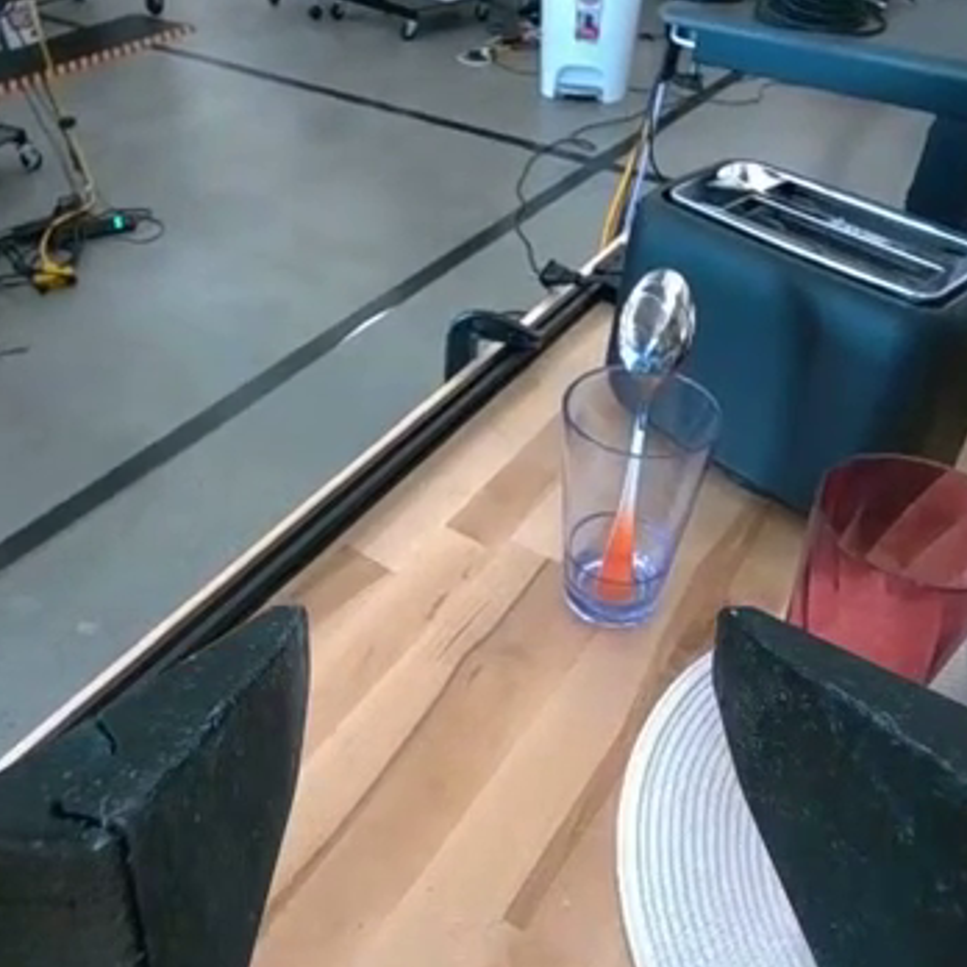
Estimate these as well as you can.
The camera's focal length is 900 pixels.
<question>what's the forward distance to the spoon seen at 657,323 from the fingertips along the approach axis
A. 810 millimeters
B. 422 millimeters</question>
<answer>B</answer>
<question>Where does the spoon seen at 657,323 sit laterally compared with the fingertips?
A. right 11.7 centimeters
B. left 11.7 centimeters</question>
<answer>A</answer>
